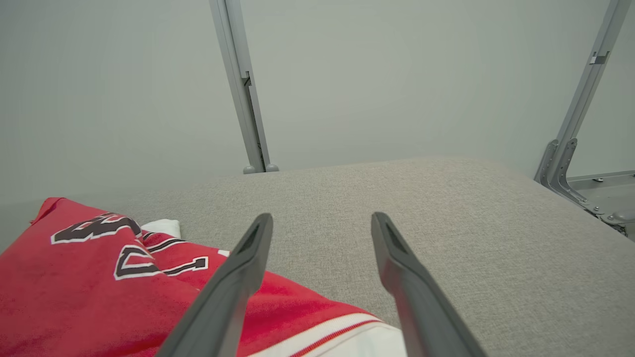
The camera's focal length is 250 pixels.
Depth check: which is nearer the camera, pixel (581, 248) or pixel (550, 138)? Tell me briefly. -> Pixel (581, 248) and pixel (550, 138) differ in depth, and the closer of them is pixel (581, 248).
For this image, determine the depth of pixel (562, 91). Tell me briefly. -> In this image, the depth of pixel (562, 91) is roughly 27.5 inches.
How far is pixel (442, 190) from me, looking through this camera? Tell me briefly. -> The estimated depth of pixel (442, 190) from the camera is 13.3 inches.
